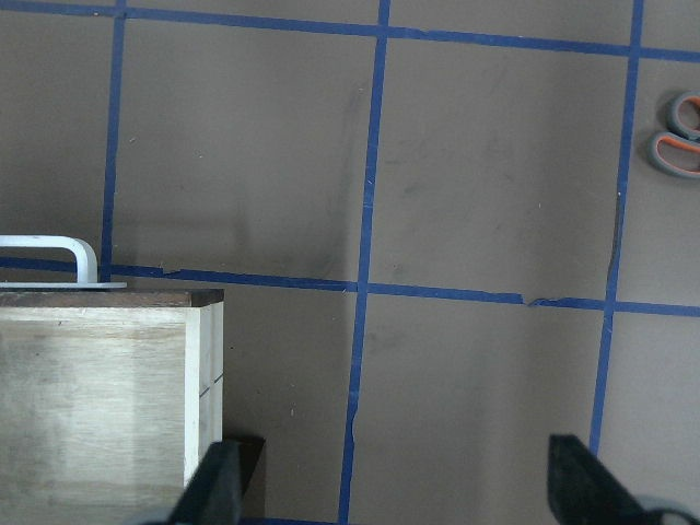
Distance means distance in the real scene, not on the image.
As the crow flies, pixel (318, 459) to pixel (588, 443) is 26.7 centimeters.
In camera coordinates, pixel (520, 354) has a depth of 49.6 centimeters.
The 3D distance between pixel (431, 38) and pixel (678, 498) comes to 51.4 centimeters.
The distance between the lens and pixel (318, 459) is 50.1 centimeters.
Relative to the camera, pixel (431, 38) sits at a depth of 47.7 centimeters.
